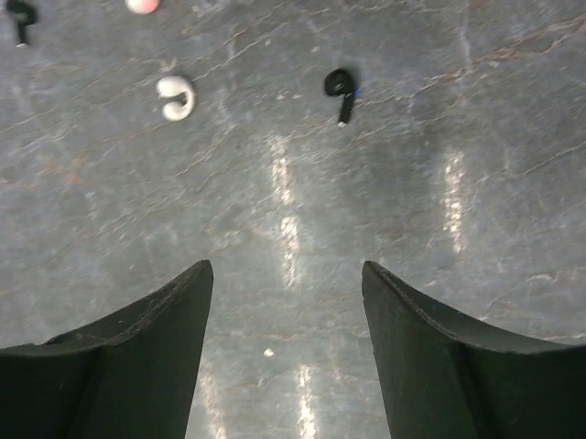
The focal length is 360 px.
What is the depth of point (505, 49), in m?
0.183
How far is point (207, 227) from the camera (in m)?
0.268
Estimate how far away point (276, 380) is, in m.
0.290
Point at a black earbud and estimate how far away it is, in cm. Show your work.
Pixel: (339, 82)
Edge pixels: (333, 70), (351, 112)
Apparent size = √((351 - 333)² + (112 - 70)²) = 46 px
Physical size ≈ 2.6 cm
Distance = focal length · physical size / apparent size = 360 · 2.6 / 46 = 20.3 cm
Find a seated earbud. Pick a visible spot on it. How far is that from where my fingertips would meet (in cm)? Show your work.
Where the fingertips would meet: pixel (286, 270), depth ≈ 14.9 cm
Seated earbud: pixel (171, 86), depth ≈ 23.3 cm
Forward = object depth - fingertip depth = 23.3 - 14.9 = 8.4 cm
Right of the fingertips ≈ -7.6 cm
Down from the fingertips ≈ -10.8 cm
Straight-line distance = √(forward² + right² + down²) = √(8.4² + (-7.6)² + (-10.8)²) = 15.7 cm
